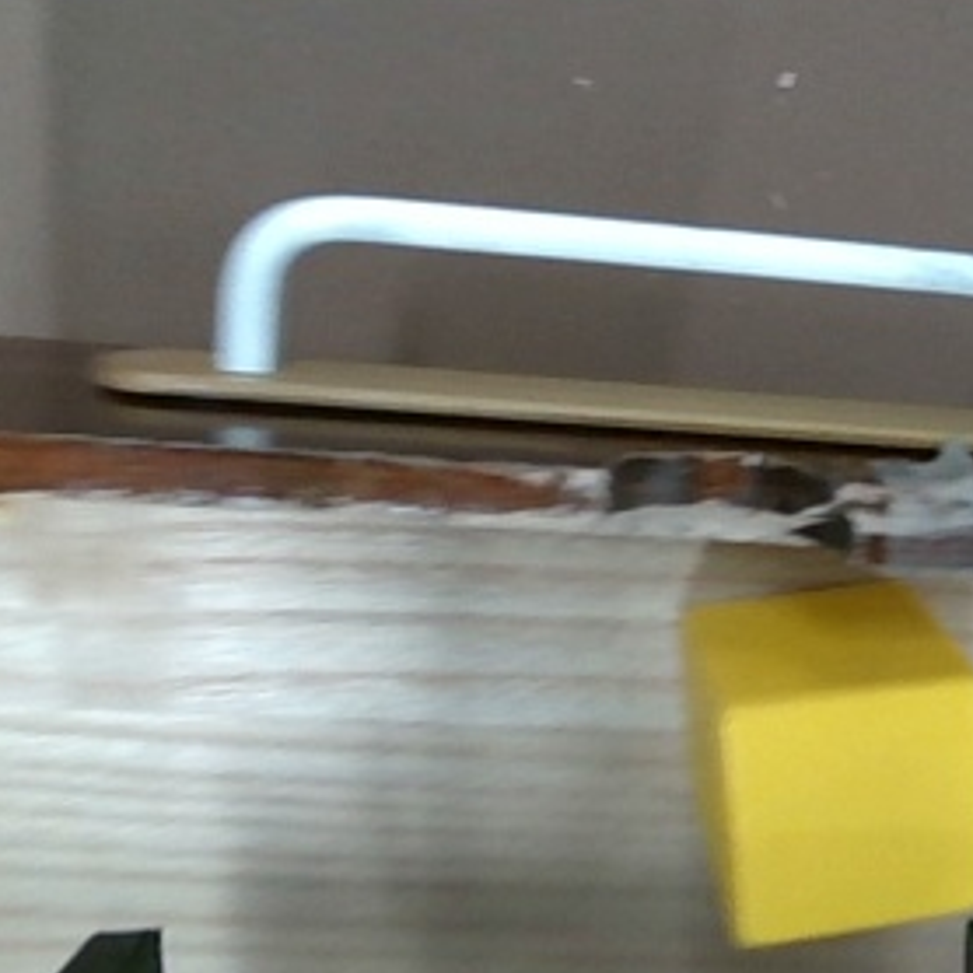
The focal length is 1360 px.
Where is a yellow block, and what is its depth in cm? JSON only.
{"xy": [841, 715], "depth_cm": 22.9}
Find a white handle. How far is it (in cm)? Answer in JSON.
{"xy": [250, 337], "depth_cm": 22.3}
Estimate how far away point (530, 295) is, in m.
0.375
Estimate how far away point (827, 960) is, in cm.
30.2
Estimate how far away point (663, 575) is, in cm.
27.1
